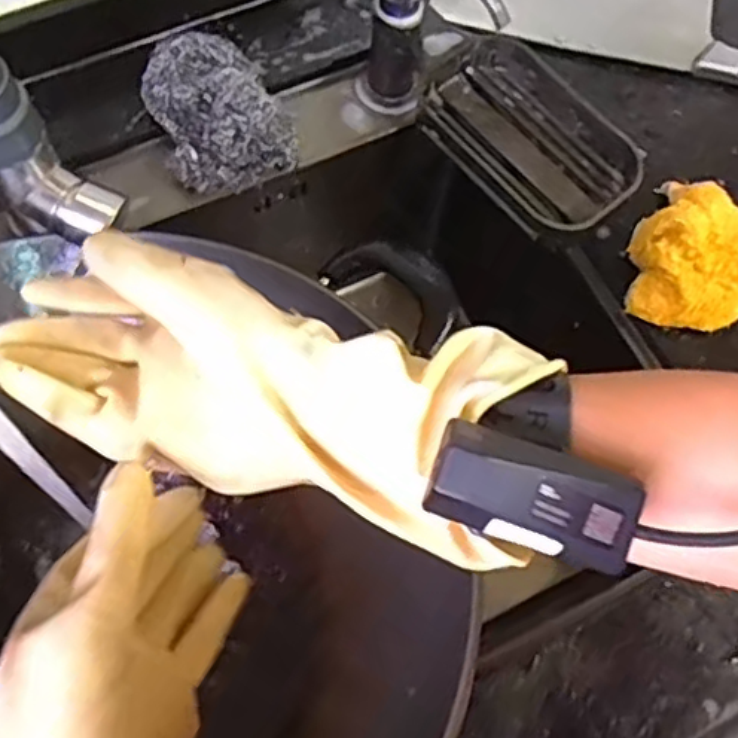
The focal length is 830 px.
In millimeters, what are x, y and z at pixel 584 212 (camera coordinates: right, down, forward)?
(140, -103, 540)

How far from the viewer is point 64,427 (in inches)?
15.05

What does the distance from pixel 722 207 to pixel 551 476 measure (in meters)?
0.341

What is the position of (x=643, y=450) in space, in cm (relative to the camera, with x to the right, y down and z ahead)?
(9.9, 2.9, 29.9)

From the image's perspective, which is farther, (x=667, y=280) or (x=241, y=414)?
(x=667, y=280)

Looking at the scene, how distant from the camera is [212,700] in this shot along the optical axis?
474 mm

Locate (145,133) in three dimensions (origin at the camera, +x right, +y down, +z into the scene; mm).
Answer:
(-161, -169, 593)

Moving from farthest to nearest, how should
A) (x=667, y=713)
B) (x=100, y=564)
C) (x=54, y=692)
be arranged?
1. (x=667, y=713)
2. (x=100, y=564)
3. (x=54, y=692)

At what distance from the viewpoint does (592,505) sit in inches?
10.61

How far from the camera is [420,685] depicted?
0.517m

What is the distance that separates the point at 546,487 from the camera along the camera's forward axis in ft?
0.876

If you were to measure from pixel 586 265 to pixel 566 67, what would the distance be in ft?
0.549

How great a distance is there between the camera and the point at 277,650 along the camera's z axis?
503 millimetres

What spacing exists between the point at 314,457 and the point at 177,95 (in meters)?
0.353

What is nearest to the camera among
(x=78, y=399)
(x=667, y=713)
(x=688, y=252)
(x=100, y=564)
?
(x=100, y=564)

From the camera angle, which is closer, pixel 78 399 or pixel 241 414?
pixel 241 414

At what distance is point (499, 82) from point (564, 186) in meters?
0.090

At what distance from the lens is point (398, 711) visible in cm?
50.6

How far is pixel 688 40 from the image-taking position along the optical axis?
0.624 metres

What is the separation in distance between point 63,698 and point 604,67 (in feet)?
1.854

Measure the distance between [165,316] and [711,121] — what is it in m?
0.460

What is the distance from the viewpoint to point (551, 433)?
11.86 inches

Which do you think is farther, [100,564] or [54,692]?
[100,564]
